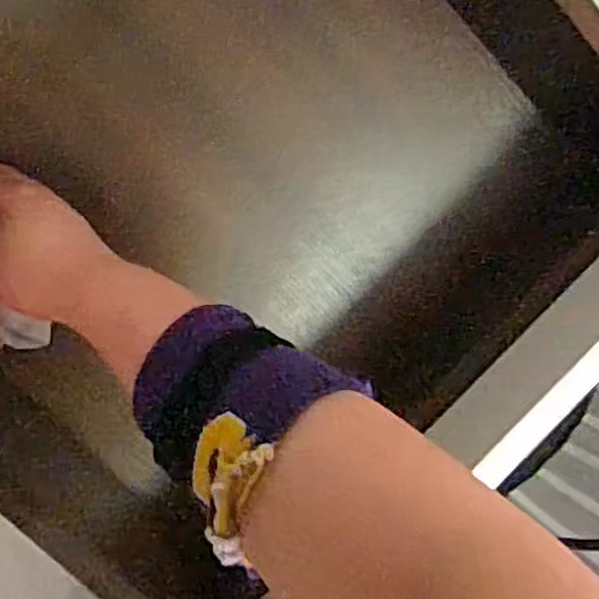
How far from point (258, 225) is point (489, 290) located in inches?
6.81

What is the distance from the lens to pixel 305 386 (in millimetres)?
301

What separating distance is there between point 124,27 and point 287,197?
168 mm

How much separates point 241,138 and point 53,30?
14.9 centimetres

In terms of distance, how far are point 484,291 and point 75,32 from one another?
13.44 inches

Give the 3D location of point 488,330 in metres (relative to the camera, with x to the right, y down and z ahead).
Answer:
(0.130, 0.019, 0.526)

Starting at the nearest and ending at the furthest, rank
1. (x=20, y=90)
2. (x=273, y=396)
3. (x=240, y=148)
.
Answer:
1. (x=273, y=396)
2. (x=20, y=90)
3. (x=240, y=148)

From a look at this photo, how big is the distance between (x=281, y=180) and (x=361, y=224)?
73 millimetres

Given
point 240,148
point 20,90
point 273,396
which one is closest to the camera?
point 273,396

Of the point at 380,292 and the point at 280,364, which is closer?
the point at 280,364

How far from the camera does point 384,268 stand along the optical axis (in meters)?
0.567

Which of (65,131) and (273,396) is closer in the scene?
(273,396)

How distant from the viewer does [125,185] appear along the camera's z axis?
510 mm

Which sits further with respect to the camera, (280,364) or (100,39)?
(100,39)

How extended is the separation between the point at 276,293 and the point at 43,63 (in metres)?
0.233

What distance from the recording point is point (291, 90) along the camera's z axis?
20.38 inches

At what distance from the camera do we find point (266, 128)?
0.521m

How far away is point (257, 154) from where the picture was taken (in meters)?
0.525

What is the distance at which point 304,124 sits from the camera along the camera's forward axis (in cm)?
52.9

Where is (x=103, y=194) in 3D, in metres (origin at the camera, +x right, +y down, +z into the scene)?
(-0.140, -0.075, 0.507)

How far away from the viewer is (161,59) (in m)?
0.493

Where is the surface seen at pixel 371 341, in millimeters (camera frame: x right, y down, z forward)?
(52, 30, 560)

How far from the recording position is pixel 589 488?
2.971 feet
